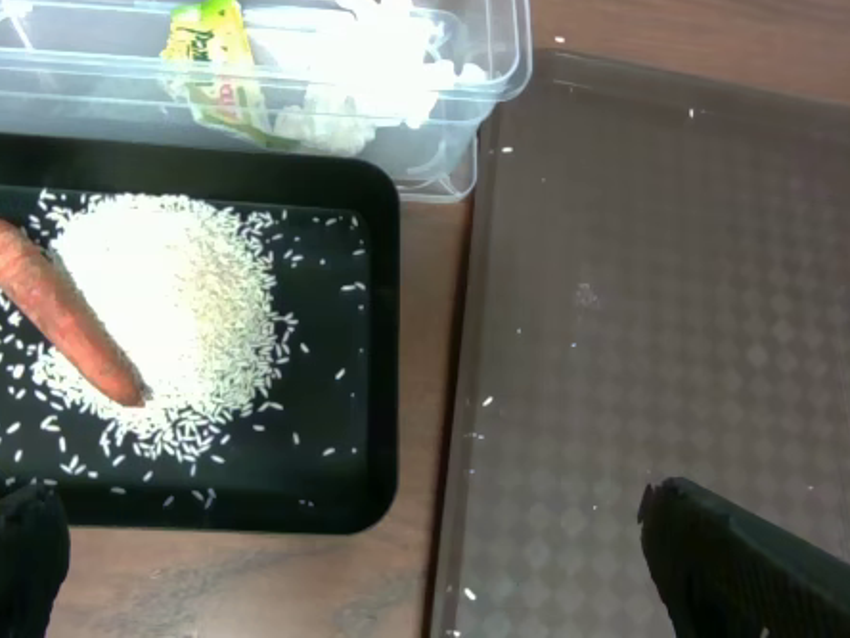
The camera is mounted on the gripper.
gap fingertips the carrot at (16, 265): 27.4 centimetres.
